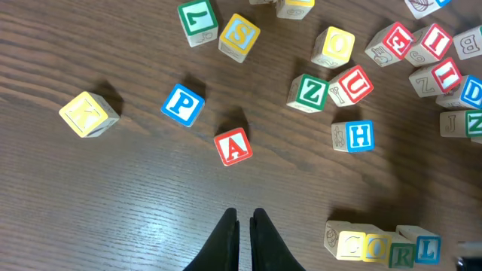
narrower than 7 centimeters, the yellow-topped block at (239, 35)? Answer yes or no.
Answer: yes
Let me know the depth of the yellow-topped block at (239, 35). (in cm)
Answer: 23.1 centimeters
